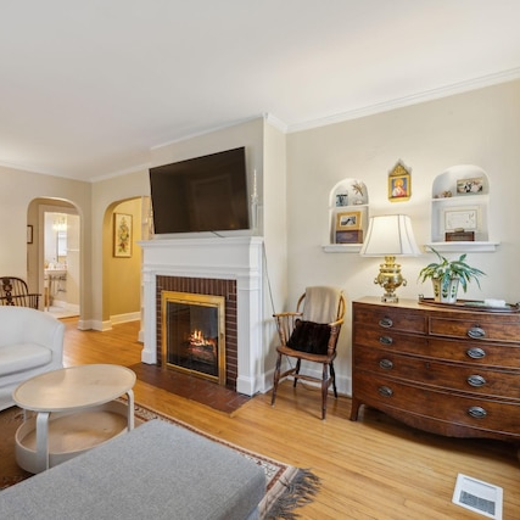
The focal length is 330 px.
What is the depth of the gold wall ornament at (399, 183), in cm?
277.5
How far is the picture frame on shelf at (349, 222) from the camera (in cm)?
310.4
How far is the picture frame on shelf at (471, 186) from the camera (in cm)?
255.1
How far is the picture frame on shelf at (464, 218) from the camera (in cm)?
258.6
